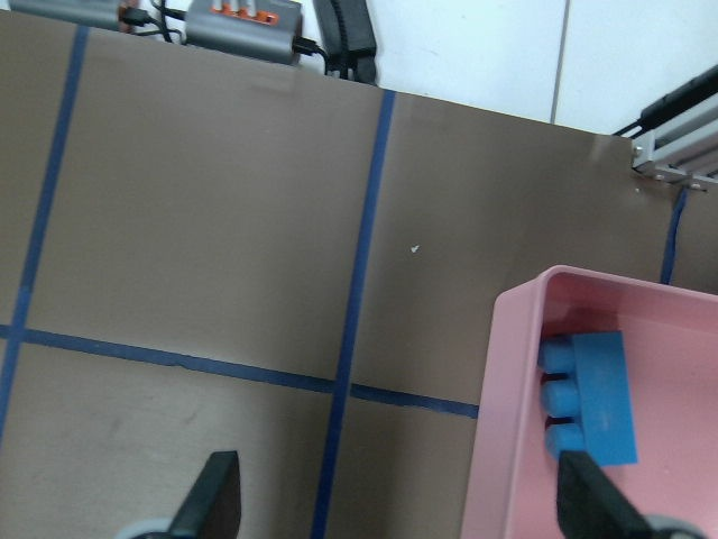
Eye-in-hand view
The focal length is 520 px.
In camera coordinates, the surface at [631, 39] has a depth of 49 cm.
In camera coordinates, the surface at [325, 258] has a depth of 40 cm.
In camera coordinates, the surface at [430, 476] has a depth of 39 cm.
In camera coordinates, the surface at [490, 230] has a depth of 41 cm.
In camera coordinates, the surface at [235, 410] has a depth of 39 cm.
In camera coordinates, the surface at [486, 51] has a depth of 48 cm.
